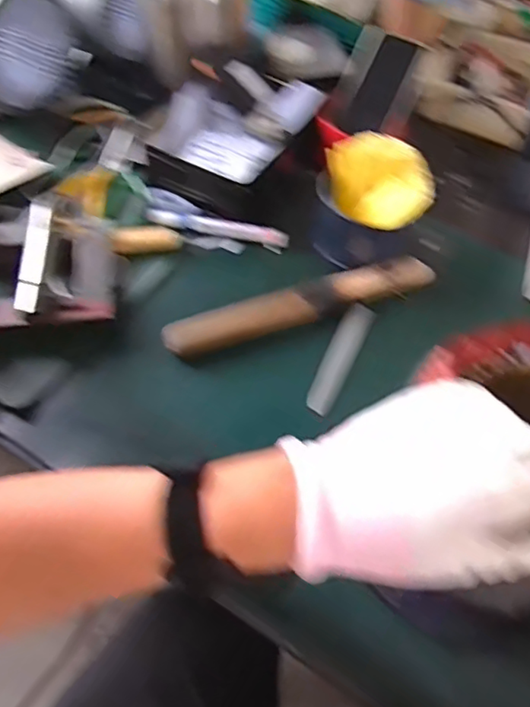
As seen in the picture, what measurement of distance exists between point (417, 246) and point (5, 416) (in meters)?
0.46

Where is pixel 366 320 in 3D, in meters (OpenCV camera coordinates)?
(0.103, -0.034, 0.593)

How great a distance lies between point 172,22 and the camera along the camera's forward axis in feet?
2.33

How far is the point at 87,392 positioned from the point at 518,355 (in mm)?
373

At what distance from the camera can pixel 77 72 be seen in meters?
0.78

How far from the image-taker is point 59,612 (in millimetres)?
341

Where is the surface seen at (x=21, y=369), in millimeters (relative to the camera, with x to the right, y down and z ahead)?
(-219, 13, 554)

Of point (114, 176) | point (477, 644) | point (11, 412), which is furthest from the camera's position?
point (114, 176)

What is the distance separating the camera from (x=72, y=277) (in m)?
0.59

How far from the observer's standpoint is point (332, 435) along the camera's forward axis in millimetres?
335

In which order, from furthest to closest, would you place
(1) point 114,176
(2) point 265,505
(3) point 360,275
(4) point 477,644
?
(1) point 114,176 → (3) point 360,275 → (4) point 477,644 → (2) point 265,505

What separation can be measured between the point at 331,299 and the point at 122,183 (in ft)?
0.96

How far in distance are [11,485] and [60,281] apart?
29.7 cm

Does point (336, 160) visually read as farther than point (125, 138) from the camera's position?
No

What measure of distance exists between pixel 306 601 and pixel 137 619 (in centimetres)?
23.2

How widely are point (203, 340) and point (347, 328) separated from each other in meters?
0.14

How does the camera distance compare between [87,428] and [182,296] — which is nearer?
[87,428]

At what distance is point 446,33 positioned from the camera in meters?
0.83

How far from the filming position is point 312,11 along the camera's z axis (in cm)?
84.4

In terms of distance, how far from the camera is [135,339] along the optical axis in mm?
580

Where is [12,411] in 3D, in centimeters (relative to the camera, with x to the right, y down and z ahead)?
(-21.9, 4.9, 53.9)

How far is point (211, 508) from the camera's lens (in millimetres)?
304

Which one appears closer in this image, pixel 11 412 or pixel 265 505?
pixel 265 505
